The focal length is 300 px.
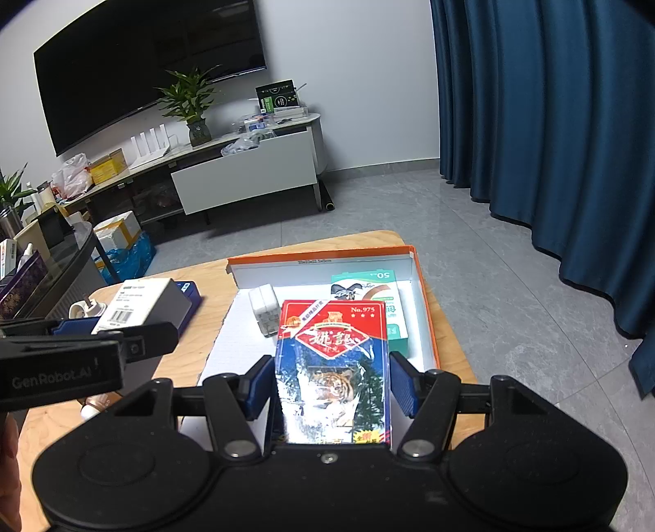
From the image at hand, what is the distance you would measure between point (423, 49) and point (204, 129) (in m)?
1.19

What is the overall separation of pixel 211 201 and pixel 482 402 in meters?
1.30

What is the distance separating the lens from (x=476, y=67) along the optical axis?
917 millimetres

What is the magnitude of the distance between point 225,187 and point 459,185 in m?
1.15

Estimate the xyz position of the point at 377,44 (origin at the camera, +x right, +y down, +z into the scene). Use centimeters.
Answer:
(24.0, -123.8, 117.7)

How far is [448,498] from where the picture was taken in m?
0.04

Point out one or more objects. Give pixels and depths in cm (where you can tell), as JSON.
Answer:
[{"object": "small white cube plug", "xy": [264, 305], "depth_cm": 29.4}, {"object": "teal bandage box", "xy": [387, 303]}]

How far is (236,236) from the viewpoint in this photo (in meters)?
1.34

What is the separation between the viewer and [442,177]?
1.58m

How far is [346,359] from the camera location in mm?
134

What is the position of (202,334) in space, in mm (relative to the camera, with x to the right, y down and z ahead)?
(-151, 56, 337)

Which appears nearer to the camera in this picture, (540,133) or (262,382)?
(262,382)

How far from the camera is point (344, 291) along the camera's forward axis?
30.4 cm

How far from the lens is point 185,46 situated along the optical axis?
1.00 metres

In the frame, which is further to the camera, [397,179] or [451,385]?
[397,179]

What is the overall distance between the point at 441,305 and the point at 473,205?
0.72 m

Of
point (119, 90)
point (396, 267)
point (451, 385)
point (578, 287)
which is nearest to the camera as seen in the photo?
point (451, 385)

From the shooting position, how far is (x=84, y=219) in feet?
3.82
